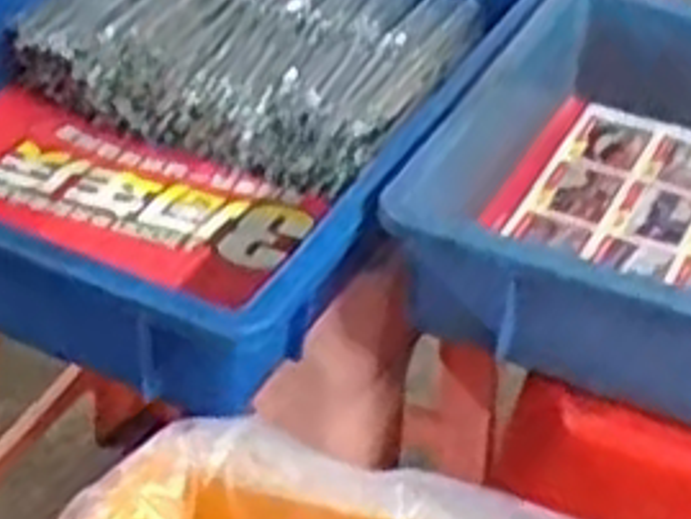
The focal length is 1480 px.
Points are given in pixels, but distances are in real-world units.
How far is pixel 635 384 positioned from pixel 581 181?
0.185 m

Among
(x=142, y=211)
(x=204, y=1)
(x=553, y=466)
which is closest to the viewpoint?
(x=553, y=466)

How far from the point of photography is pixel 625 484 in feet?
2.256

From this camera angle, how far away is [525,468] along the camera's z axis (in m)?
0.711

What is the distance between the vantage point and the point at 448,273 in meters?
0.714

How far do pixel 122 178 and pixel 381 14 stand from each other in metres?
0.194

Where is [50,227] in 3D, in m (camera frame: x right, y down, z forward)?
(-0.152, -0.017, 0.753)

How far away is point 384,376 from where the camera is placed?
2.597ft

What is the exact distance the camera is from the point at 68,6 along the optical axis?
84.7 cm

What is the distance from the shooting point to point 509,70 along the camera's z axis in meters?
0.781

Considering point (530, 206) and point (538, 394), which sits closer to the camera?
point (538, 394)

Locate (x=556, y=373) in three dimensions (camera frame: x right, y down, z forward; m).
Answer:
(0.097, 0.053, 0.689)

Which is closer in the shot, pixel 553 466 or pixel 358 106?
pixel 553 466

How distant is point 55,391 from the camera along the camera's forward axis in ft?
3.655

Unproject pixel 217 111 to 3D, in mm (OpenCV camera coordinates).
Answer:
(-70, -80, 800)

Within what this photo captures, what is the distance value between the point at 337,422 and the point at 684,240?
20.7 cm

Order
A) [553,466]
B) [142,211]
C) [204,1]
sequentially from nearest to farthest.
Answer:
[553,466], [142,211], [204,1]

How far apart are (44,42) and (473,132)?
26.5 centimetres

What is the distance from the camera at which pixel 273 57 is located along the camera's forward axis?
2.731 feet

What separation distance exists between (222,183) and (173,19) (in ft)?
0.342

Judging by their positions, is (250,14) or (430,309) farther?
(250,14)

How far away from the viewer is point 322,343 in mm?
747
